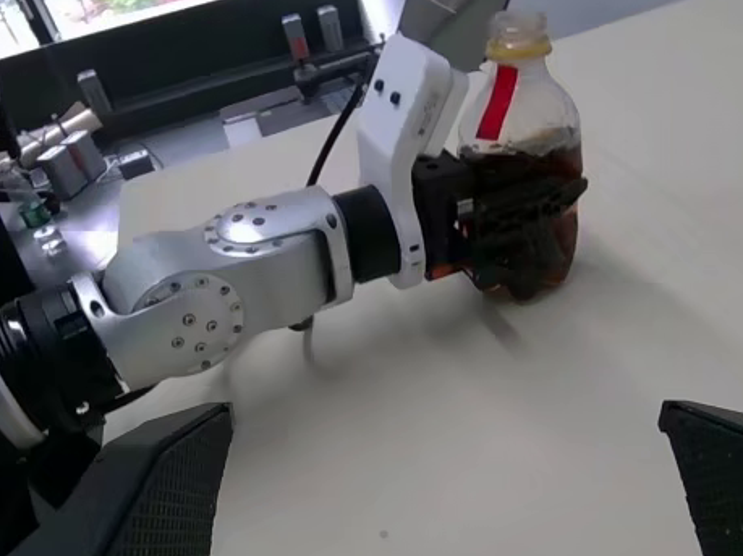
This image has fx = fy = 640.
1. Hey, quick question: would the yellow cap located at (518,37) be too wide for the gripper if the fingers open to 1cm? Yes or no?
Yes.
2. camera fixed. does the yellow cap located at (518,37) move left or right to get centred horizontally?
left
